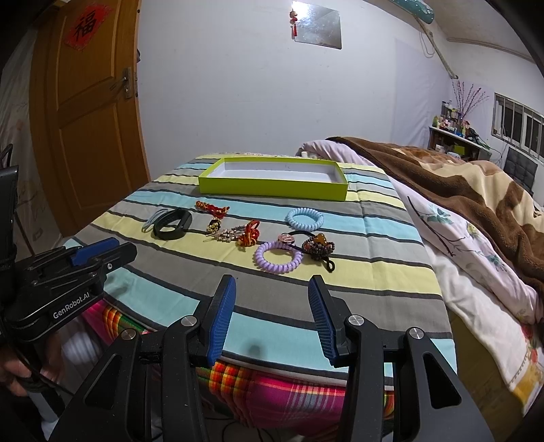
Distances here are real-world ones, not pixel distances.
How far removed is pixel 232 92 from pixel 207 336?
1476mm

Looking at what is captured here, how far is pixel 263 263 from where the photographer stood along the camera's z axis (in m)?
0.224

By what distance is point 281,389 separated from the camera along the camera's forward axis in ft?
0.389

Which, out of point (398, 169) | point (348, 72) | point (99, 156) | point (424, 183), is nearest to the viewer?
point (424, 183)

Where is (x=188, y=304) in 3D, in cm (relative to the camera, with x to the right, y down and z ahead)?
(-7.9, 7.3, 18.2)

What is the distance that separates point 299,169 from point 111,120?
109.3 centimetres

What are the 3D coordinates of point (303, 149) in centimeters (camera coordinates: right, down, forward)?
(14.6, -34.9, 87.7)

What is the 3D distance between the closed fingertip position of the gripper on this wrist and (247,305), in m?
0.069

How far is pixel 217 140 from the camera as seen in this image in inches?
52.80

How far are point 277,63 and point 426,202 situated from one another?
131.1 cm

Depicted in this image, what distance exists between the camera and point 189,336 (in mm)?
70

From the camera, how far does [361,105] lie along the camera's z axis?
55.25 inches

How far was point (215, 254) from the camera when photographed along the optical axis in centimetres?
24.6

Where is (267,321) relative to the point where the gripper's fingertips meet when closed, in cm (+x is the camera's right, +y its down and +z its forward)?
(-0.3, 4.5, 4.1)

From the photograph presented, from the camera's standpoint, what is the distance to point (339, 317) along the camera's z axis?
0.265 feet

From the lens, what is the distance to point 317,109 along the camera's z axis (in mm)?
1367

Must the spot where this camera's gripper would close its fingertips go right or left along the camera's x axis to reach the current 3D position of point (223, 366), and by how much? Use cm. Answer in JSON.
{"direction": "left", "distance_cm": 3.7}

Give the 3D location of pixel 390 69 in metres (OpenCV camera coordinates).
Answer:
(1.071, -1.419, 1.234)

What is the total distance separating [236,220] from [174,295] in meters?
0.155

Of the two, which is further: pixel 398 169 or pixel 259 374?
pixel 398 169

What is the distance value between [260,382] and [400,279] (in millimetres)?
182

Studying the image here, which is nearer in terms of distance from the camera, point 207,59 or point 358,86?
point 207,59

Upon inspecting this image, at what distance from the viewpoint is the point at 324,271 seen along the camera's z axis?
8.76 inches

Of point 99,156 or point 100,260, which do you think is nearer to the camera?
point 100,260

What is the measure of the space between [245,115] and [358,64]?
1.043 metres

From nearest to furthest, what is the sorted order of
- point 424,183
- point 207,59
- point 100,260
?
point 100,260 → point 424,183 → point 207,59

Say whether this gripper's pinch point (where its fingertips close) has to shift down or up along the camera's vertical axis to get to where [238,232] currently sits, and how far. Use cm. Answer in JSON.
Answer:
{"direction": "up", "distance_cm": 3.1}
